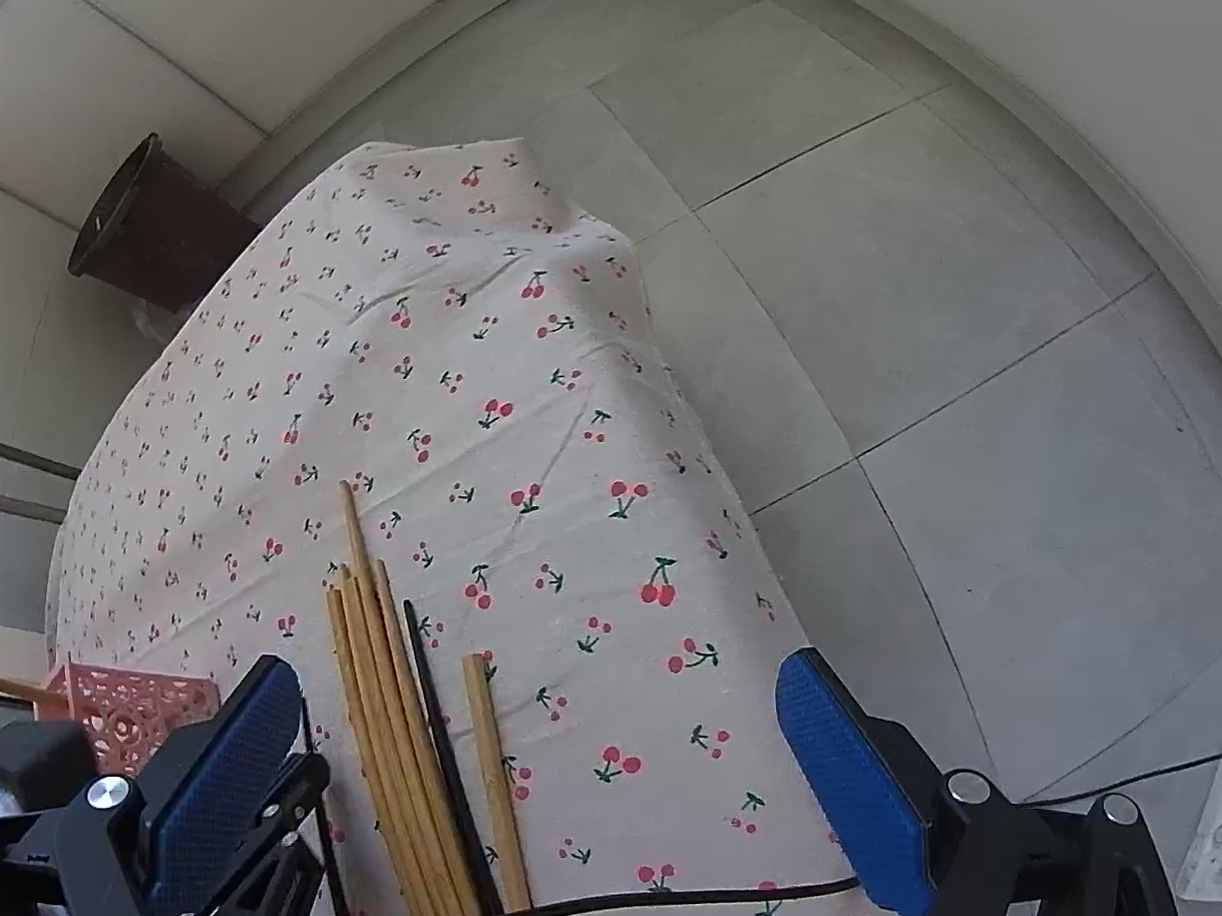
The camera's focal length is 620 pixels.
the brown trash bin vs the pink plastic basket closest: The pink plastic basket
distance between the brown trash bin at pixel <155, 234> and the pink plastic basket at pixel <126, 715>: 0.80 m
